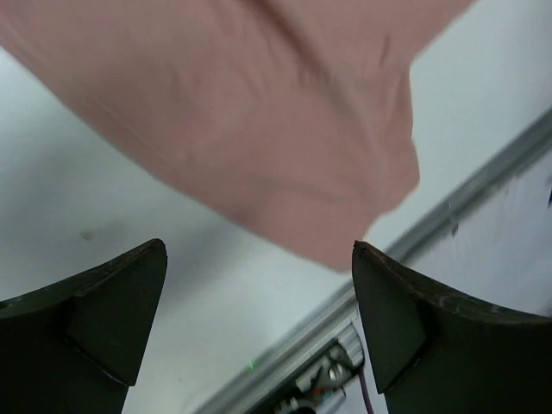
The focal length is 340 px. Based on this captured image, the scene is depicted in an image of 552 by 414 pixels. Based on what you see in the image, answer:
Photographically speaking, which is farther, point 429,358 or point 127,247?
point 127,247

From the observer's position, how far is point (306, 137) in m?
0.258

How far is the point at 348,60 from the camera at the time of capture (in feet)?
0.817

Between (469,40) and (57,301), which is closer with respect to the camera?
(57,301)

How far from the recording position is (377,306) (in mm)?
111

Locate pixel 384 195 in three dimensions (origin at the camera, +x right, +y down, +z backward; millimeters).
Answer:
(112, -15, -330)

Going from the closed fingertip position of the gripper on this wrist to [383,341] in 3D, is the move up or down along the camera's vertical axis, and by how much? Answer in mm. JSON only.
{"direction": "down", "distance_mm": 24}

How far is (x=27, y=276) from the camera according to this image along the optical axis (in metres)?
0.204

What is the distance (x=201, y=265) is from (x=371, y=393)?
0.353 meters

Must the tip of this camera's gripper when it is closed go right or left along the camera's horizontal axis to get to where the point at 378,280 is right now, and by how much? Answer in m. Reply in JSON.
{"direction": "right", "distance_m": 0.041}

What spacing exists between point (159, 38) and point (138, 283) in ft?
0.452

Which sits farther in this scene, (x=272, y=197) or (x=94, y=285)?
(x=272, y=197)

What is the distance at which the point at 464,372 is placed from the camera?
0.062 meters

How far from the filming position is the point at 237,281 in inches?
11.20

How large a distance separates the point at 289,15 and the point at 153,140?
11.7 centimetres

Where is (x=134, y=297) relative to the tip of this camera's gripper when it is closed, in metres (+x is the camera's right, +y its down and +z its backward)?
(-0.040, 0.013, 0.035)

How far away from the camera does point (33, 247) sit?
199mm

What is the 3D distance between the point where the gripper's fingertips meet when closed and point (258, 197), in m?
0.113

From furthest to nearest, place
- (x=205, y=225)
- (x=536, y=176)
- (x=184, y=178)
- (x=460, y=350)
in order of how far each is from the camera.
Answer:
(x=536, y=176)
(x=205, y=225)
(x=184, y=178)
(x=460, y=350)

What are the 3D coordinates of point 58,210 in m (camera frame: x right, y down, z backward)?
(-0.124, 0.000, -0.198)

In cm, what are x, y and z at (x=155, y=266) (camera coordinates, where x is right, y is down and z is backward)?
(-4.6, 2.3, -13.6)

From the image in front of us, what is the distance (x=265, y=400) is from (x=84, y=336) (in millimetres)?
332

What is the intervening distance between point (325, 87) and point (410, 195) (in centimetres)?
16.6

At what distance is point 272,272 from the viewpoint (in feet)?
0.982

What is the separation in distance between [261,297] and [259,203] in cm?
9.6

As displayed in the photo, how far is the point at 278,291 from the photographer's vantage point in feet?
1.026

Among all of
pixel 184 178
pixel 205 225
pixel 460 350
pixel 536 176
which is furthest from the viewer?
pixel 536 176
